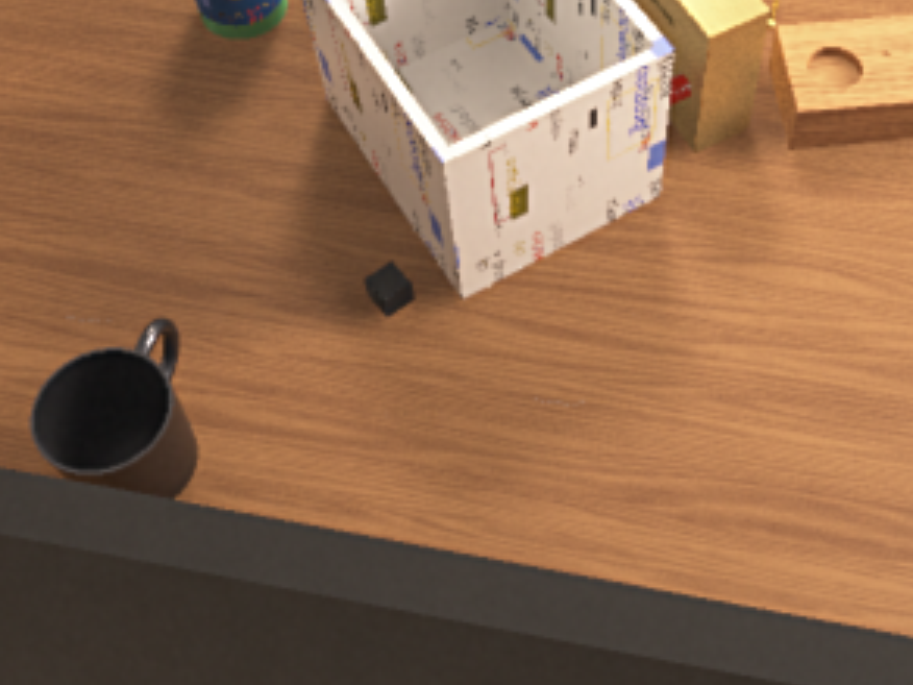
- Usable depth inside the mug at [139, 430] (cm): 6.9 cm
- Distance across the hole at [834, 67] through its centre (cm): 3.9 cm
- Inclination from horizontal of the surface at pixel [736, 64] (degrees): 90°
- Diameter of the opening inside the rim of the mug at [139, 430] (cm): 7.5 cm
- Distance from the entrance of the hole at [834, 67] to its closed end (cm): 1.0 cm
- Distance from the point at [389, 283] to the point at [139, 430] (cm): 17.8 cm
